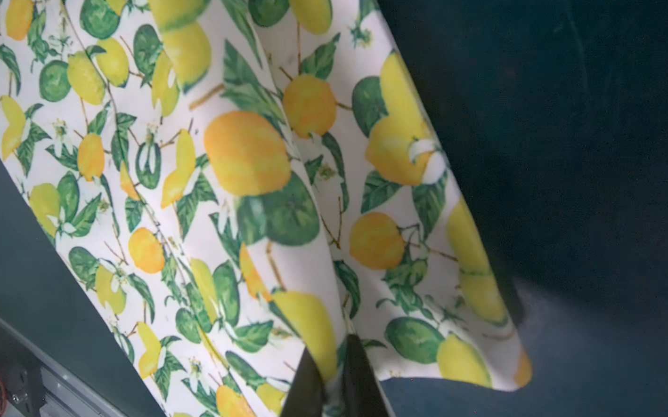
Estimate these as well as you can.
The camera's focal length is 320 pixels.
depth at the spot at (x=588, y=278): 10.5 cm
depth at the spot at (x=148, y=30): 12.6 cm
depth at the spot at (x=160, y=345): 18.9 cm
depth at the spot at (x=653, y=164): 8.9 cm
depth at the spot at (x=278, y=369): 14.4 cm
